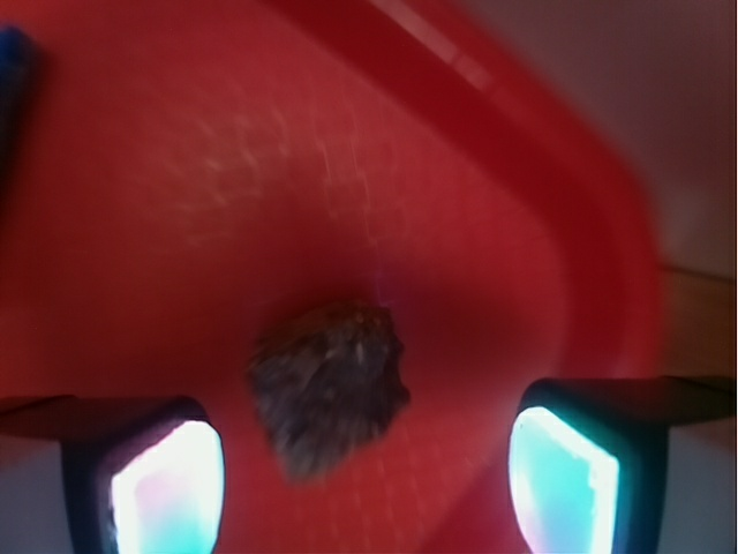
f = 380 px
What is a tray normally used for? It is normally used to hold or carry items.
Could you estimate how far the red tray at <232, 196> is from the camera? 8.9 centimeters
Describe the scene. A dark, rough-looking lump sits on a red textured surface with a raised rim. Two gripper fingers with brightly glowing pads reach in from the bottom corners. Part of a blue object shows at the left edge, and the image is somewhat blurry.
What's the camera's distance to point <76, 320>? 8.0 centimeters
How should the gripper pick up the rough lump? Close the fingers gently around its sides and lift slowly, since its surface looks rough and uneven.
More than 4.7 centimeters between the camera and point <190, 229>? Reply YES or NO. YES
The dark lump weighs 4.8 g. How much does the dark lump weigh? 4.8 g
